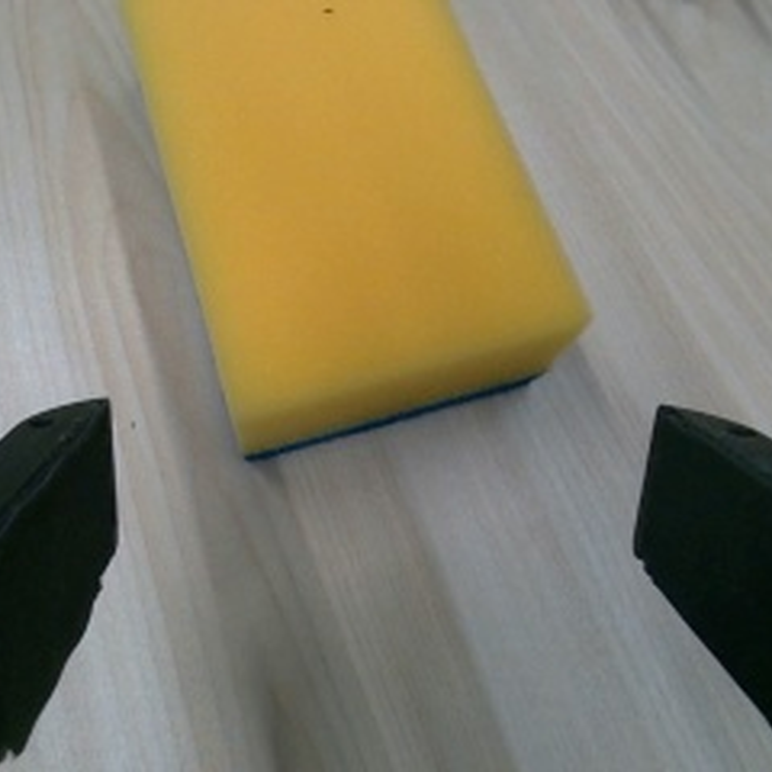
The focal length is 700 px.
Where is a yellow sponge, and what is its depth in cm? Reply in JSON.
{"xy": [390, 297], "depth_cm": 12.7}
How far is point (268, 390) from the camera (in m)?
0.12
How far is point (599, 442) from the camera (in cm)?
15.5
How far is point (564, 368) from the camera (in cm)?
16.0
